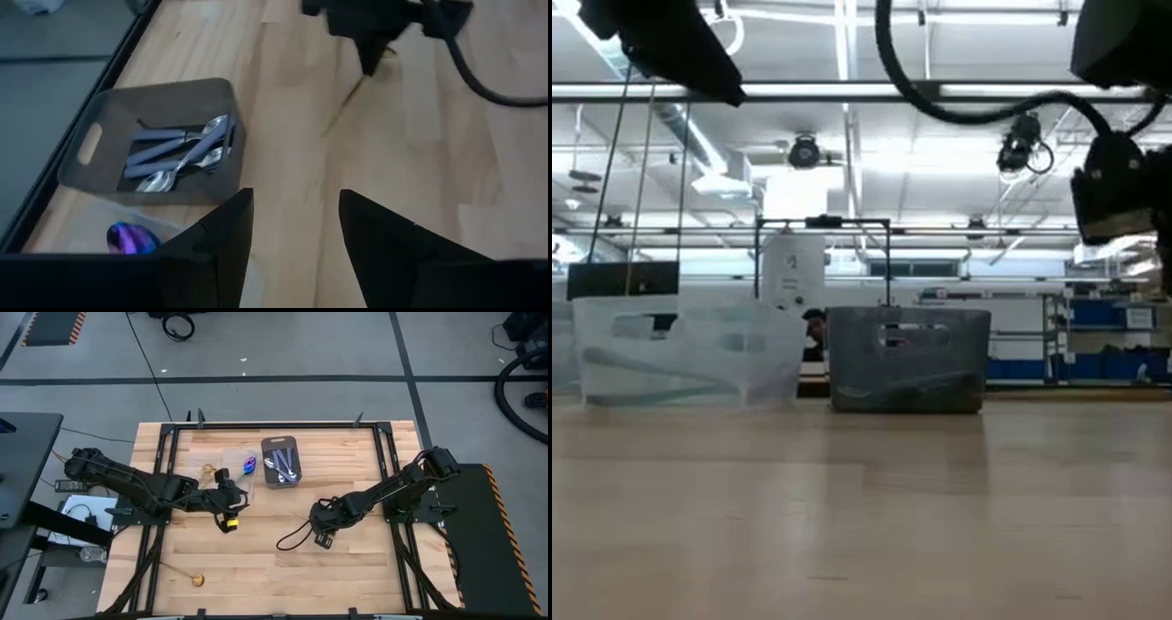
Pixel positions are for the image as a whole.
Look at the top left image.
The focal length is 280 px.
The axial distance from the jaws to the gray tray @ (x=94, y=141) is 10.3 inches.
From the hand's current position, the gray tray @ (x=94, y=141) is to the left.
